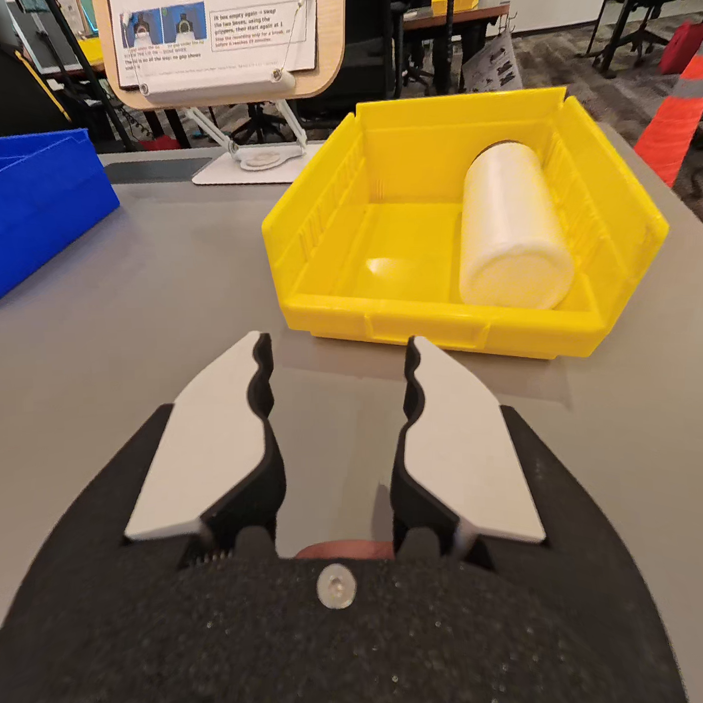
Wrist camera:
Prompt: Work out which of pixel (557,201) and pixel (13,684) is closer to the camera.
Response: pixel (13,684)

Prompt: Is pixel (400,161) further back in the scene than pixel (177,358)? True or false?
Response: true

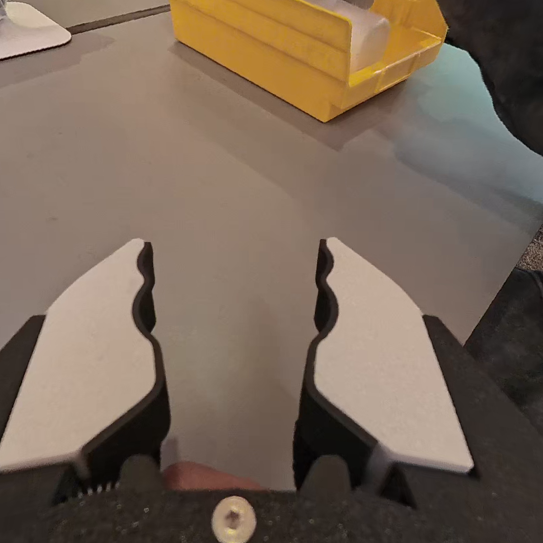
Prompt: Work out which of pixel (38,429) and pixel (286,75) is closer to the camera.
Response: pixel (38,429)

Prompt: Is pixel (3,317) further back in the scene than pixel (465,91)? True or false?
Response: false

